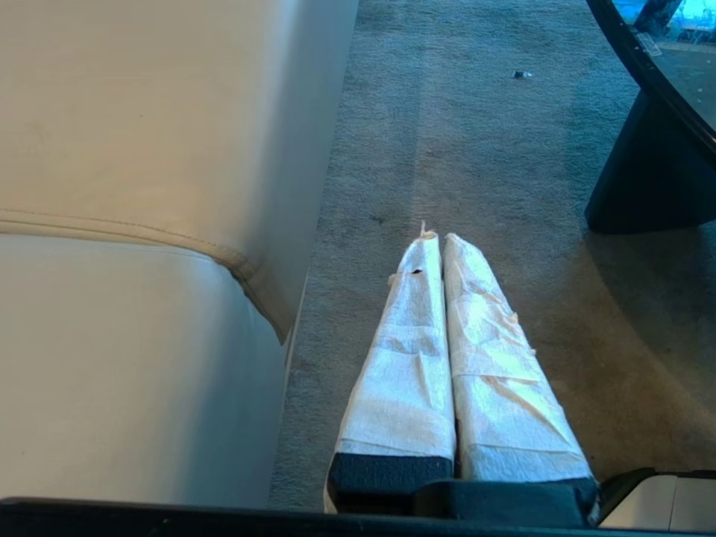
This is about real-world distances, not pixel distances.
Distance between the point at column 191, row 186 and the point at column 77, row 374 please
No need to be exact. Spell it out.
five inches

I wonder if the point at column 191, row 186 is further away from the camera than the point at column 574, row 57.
no

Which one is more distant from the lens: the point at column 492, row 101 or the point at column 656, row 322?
the point at column 492, row 101

